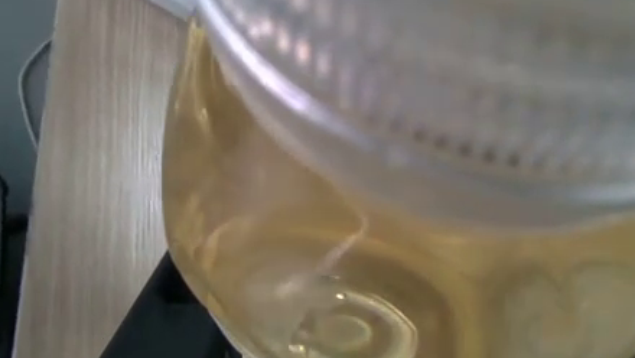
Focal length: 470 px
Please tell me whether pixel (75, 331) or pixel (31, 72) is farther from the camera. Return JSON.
{"value": "pixel (31, 72)"}
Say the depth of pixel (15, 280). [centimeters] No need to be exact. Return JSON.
{"value_cm": 84}
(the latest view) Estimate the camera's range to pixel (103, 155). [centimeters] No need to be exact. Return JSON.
{"value_cm": 31}
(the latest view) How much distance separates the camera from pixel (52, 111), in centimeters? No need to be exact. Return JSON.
{"value_cm": 31}
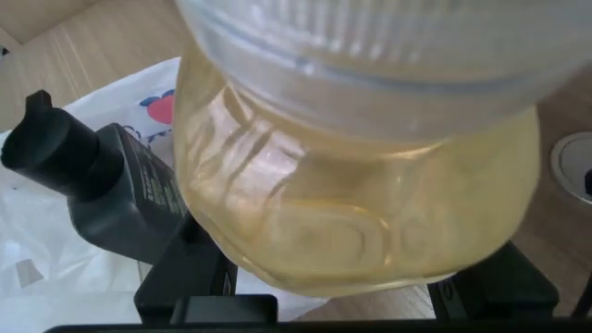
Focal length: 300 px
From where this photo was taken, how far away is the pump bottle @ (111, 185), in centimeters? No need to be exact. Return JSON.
{"value_cm": 15}
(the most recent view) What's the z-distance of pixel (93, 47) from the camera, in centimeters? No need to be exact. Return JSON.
{"value_cm": 39}
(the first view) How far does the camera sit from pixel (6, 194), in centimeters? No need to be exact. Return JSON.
{"value_cm": 90}
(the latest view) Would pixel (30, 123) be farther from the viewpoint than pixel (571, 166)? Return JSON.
{"value": false}
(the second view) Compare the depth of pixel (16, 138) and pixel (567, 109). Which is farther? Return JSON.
{"value": "pixel (567, 109)"}
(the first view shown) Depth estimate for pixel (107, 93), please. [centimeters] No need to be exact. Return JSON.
{"value_cm": 33}
